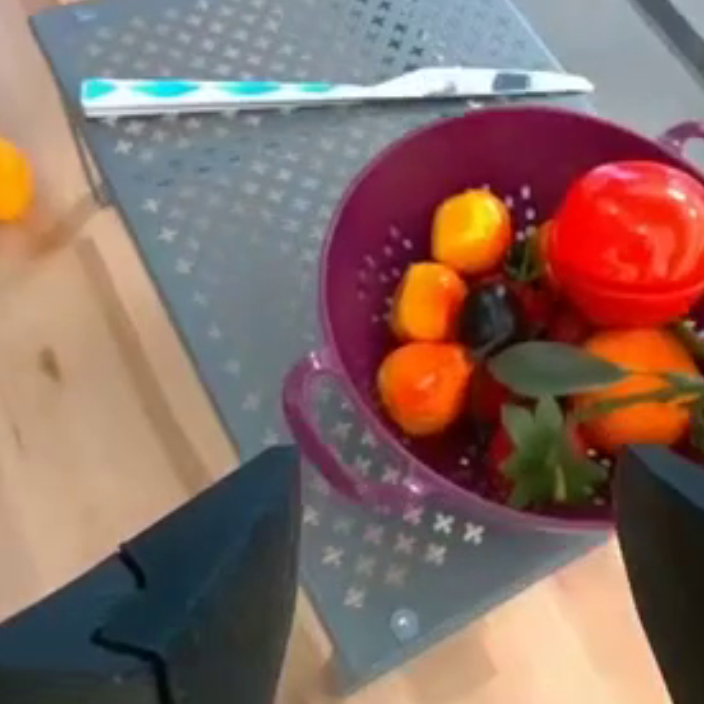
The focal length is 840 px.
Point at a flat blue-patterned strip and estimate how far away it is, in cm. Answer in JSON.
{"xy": [322, 88], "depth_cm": 36.8}
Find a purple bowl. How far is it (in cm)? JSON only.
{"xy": [355, 276], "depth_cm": 28.5}
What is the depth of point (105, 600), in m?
0.066
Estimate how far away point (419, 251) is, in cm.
31.2
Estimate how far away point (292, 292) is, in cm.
33.0
